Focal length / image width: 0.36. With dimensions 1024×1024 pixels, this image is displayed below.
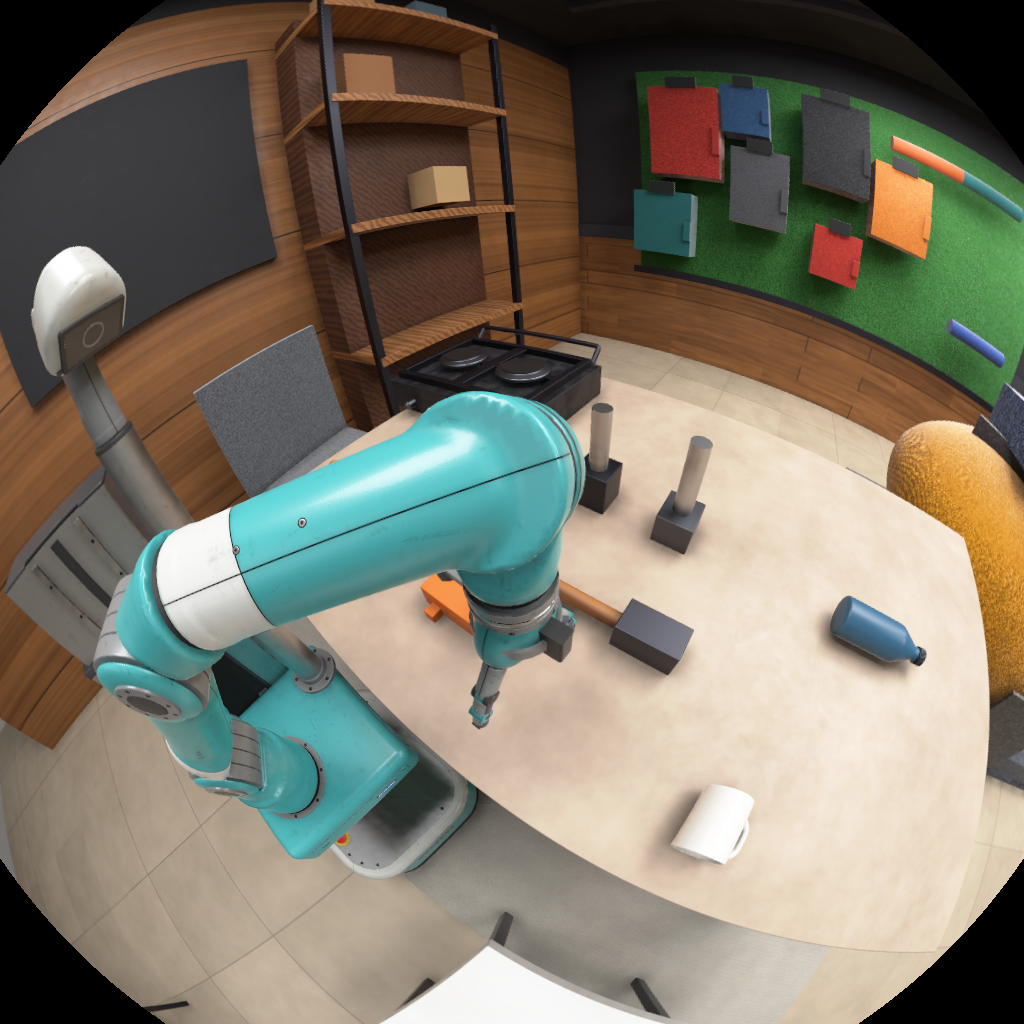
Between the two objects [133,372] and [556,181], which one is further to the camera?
[556,181]

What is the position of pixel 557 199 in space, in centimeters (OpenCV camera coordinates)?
(39.2, -269.0, 240.0)

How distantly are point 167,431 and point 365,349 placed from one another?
1.039 metres

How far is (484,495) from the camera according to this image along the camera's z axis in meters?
0.138

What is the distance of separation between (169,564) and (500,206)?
211.1 cm

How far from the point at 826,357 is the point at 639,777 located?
3.390 m

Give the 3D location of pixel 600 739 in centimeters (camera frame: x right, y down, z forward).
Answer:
(11.2, 28.8, 40.3)

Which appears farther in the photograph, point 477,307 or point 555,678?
point 477,307

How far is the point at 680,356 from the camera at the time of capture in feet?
10.011

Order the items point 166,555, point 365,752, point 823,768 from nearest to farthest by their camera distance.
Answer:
point 166,555, point 823,768, point 365,752

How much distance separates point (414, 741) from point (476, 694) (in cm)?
72.8

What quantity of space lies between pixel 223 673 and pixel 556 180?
3691mm

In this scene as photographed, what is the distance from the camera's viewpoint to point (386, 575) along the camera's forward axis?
144 mm

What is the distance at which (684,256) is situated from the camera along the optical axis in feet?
7.699

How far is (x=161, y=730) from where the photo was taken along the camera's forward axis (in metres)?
0.166

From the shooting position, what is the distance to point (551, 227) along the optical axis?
2.523m

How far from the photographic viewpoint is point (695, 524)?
1.863 ft

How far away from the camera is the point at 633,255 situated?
268.5 centimetres

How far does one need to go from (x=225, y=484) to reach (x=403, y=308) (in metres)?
1.282

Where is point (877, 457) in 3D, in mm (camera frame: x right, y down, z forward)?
(2804, -418, 1854)

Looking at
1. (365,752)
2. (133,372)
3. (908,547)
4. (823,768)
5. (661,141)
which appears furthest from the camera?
(661,141)

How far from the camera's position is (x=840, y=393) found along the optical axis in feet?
7.127
